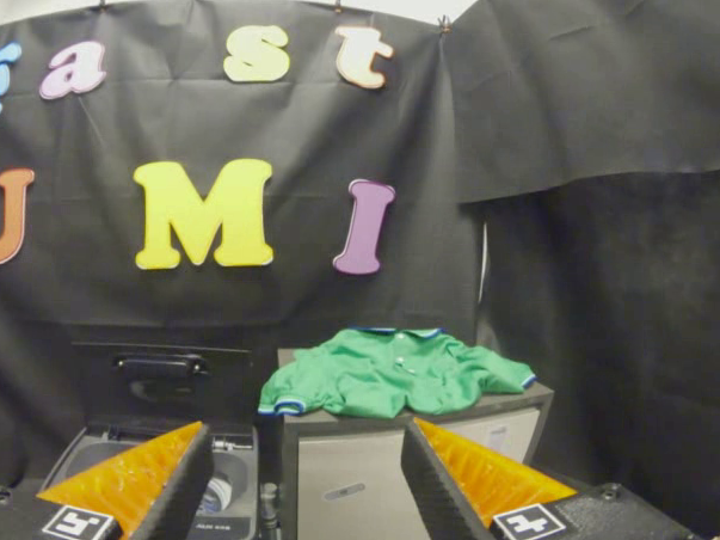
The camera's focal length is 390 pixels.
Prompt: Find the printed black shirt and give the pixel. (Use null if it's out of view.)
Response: null

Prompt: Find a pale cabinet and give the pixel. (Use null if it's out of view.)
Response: 361,531

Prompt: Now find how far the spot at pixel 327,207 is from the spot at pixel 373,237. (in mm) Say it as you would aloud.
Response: One hundred sixty-three millimetres

